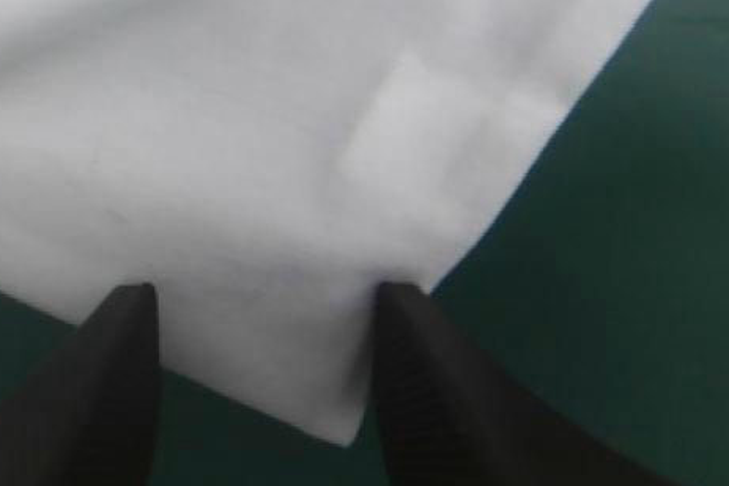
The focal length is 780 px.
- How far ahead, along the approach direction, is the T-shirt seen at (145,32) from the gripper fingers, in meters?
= 0.019
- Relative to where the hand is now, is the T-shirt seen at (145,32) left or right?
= left
